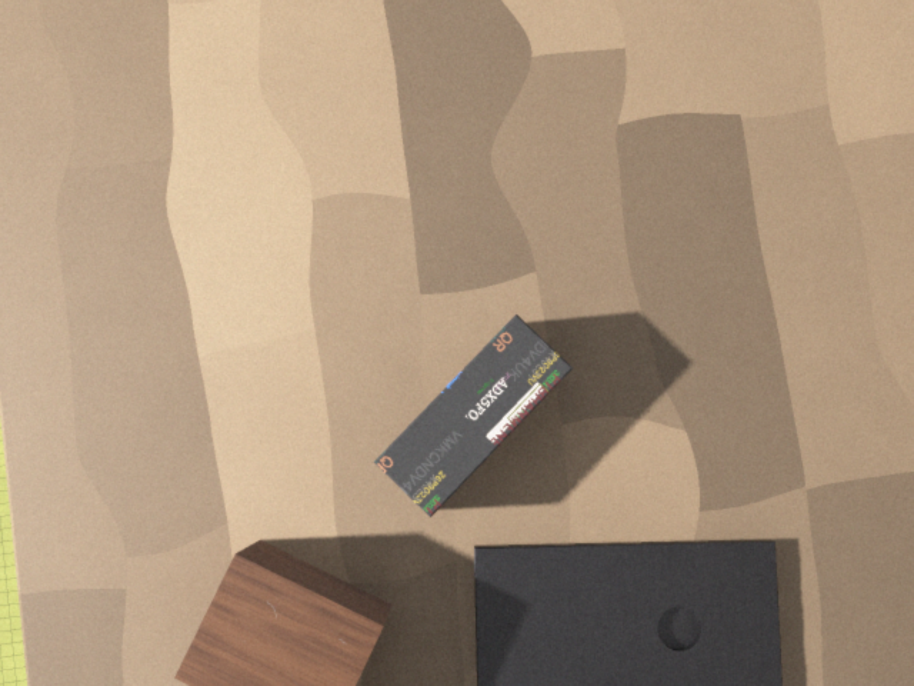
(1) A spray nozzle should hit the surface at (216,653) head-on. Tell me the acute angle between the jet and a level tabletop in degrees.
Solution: 90
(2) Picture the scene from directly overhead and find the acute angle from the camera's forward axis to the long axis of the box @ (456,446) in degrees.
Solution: 44
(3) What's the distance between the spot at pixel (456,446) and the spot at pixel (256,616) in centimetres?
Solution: 10
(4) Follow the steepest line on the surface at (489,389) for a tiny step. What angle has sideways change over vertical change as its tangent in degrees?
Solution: 90
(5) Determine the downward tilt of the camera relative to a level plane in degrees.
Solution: 85
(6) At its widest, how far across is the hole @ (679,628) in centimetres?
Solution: 2
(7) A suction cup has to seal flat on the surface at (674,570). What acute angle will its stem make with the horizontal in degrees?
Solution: 90
